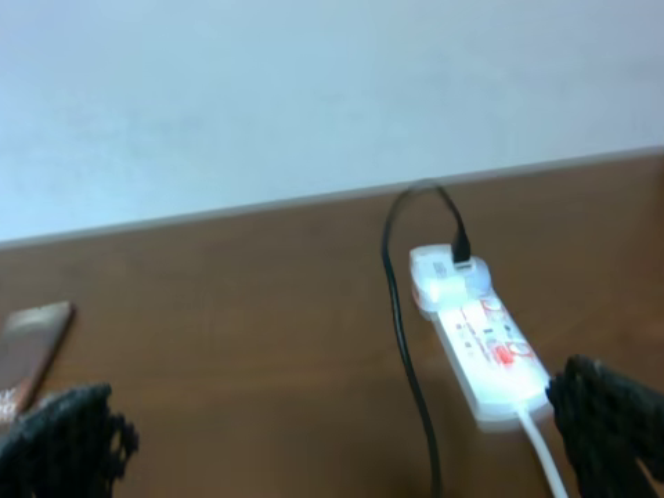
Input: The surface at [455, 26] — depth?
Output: about 57.4 cm
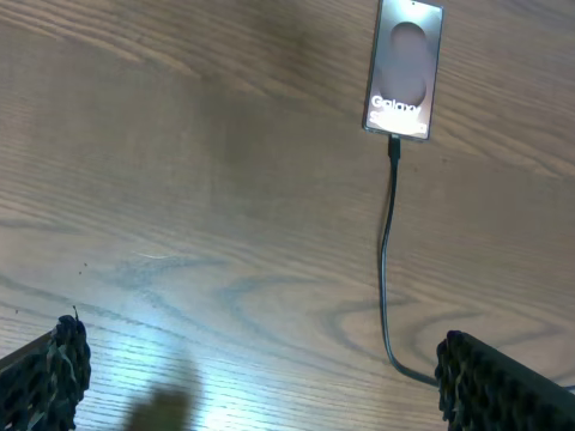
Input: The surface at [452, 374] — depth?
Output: about 9.9 cm
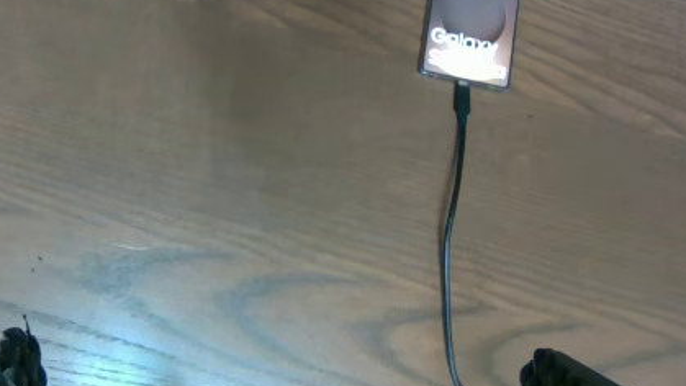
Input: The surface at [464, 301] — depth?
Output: about 43.7 cm
